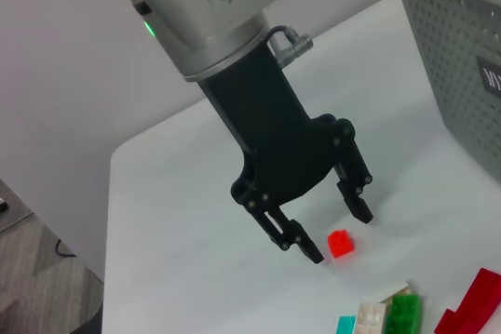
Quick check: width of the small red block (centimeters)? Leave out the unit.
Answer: 1.7
